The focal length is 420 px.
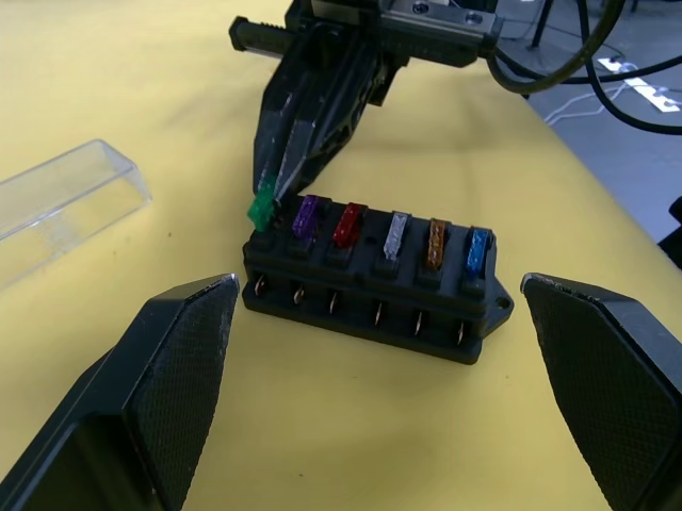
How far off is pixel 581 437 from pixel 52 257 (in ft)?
0.671

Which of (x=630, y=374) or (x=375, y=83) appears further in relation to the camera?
(x=375, y=83)

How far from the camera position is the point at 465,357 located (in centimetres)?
14.7

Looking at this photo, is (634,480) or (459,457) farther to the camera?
(459,457)

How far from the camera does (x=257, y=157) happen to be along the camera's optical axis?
150mm

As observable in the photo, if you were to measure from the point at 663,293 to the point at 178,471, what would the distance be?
19.1cm

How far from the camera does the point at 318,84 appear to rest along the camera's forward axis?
0.153 meters

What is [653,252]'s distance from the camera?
0.185 meters

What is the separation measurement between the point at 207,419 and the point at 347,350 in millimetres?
80

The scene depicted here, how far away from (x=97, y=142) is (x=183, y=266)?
97 mm

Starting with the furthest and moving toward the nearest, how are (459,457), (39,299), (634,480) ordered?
(39,299) → (459,457) → (634,480)

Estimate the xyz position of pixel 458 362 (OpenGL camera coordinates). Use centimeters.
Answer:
(4.3, -4.0, -15.0)

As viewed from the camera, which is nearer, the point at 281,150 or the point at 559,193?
the point at 281,150

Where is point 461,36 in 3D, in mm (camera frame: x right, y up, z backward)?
(44, 77, -149)

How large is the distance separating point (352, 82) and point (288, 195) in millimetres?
48

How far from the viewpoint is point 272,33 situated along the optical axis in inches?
6.73

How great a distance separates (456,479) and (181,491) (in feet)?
0.285

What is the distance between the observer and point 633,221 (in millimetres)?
199

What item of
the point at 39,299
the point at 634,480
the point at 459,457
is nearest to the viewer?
the point at 634,480

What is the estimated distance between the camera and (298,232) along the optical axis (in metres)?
0.147

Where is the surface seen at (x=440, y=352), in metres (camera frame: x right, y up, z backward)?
(0.036, -0.036, -0.149)

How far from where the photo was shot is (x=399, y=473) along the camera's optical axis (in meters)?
0.125

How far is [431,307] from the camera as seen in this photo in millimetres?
141
